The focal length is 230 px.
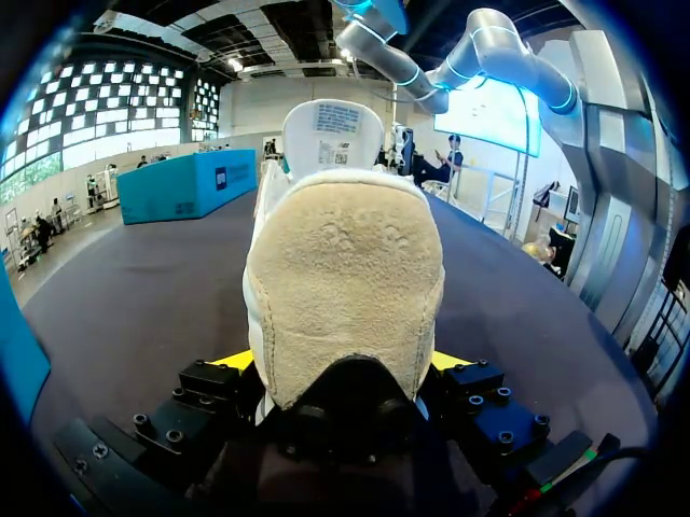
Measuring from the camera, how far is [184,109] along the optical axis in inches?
163.08

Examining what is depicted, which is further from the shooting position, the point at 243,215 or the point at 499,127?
the point at 499,127

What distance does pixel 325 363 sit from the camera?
0.06m

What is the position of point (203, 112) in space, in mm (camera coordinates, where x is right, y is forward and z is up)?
(-4159, 4693, 4494)

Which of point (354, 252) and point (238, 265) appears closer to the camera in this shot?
point (354, 252)

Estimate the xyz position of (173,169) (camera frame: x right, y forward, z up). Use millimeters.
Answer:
(-355, 348, 197)

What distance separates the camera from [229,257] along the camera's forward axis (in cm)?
26.1

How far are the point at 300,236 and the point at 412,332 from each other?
44mm

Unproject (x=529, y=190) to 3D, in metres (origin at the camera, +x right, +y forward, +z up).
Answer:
(2.509, 2.179, 0.990)

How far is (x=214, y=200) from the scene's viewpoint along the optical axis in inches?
17.76

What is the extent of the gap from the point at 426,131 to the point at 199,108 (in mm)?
6274

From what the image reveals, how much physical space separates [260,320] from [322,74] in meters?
7.01

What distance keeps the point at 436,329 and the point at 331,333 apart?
13.6 centimetres

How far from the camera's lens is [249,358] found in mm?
91

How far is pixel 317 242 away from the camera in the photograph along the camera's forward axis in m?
0.06

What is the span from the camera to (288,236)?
0.06 meters

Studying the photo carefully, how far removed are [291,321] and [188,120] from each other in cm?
738.3

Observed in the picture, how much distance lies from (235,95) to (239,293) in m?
7.52

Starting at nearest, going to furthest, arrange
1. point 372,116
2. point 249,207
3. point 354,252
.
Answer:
point 354,252, point 372,116, point 249,207

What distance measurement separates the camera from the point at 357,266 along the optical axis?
6.4cm

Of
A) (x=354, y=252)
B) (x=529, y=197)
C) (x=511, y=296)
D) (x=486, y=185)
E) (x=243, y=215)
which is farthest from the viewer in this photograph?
(x=486, y=185)

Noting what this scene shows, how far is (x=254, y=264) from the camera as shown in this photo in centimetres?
6.6

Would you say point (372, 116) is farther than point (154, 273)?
No
